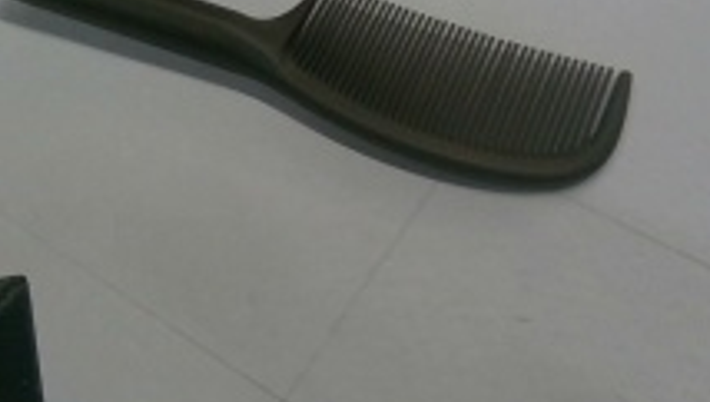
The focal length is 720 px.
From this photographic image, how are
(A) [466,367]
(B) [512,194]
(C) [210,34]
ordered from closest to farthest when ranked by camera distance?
(A) [466,367] → (B) [512,194] → (C) [210,34]

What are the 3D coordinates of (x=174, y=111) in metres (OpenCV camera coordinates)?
(-0.059, -0.029, 0.235)

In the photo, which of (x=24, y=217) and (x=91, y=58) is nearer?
(x=24, y=217)

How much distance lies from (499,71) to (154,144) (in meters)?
0.11

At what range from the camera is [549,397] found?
7.22 inches

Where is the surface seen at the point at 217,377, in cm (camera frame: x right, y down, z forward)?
(-3.8, 4.8, 19.2)

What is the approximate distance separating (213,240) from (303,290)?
0.104 feet

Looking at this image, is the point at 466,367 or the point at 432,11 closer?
the point at 466,367

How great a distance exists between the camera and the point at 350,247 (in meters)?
0.21

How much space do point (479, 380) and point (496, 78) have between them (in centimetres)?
9.4

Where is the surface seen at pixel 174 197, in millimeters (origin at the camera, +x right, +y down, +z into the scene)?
(-55, -1, 219)

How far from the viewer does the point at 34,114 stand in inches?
9.39

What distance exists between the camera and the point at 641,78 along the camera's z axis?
0.23m

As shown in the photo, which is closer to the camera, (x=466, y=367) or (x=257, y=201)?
(x=466, y=367)

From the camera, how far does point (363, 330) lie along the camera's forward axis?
195 mm

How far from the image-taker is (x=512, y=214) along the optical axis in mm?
209

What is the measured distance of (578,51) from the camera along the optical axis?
234 mm

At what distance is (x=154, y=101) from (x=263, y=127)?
1.53 inches

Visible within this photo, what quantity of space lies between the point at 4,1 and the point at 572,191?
0.21 meters

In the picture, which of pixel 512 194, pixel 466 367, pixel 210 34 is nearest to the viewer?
pixel 466 367

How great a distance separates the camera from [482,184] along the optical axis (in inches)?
8.42

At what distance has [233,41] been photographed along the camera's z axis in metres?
0.23

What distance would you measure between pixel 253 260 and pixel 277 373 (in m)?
0.03
